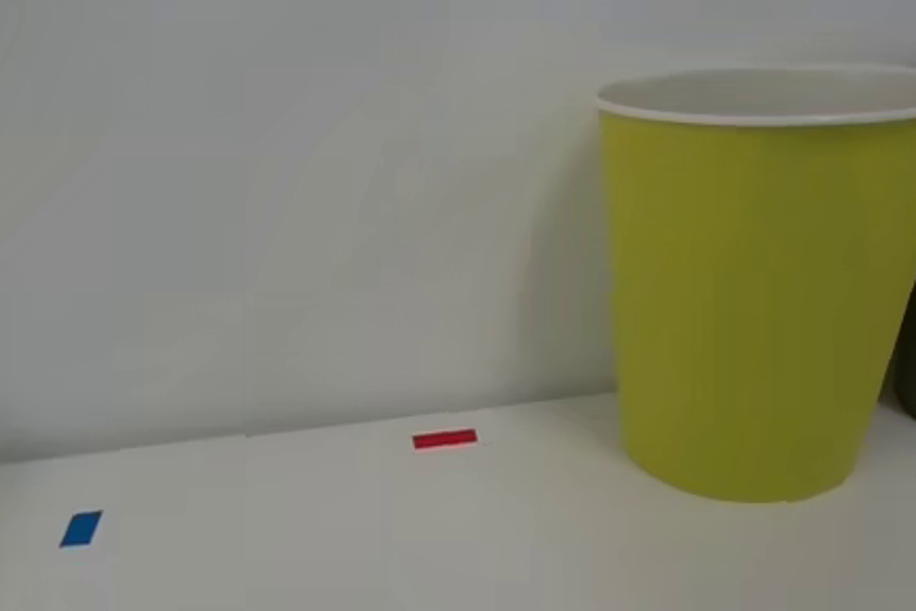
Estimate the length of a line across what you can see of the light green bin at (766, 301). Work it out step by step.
Actual size ≈ 28.0 cm
Edge pixels: (790, 69), (799, 500)
Size in the image = √((799 − 790)² + (500 − 69)²) = 431 px
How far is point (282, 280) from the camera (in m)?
0.575
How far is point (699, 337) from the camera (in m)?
0.461
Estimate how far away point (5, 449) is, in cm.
61.1
